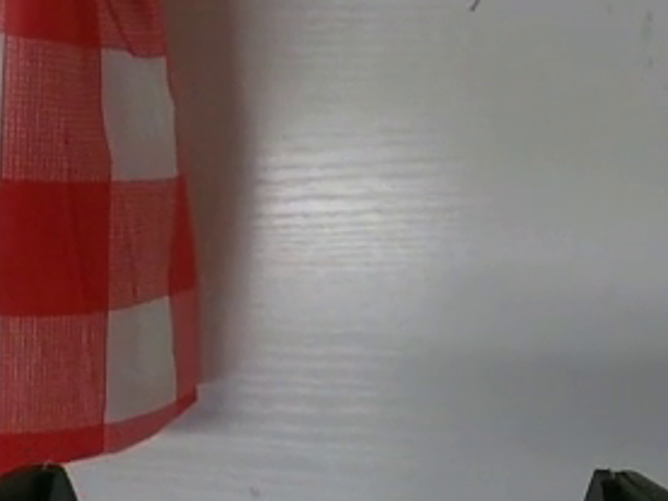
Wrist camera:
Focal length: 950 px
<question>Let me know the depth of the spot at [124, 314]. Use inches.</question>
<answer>That's 10.0 in.</answer>
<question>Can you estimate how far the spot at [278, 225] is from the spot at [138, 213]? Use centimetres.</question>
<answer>Just about 4.8 cm.</answer>
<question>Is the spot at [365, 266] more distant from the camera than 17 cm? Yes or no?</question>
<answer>yes</answer>
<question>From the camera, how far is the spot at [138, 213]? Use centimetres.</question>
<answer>I'd estimate 25.3 cm.</answer>
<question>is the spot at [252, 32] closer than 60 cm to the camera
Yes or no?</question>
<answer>yes</answer>
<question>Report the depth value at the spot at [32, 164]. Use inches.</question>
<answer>Close to 8.9 in.</answer>
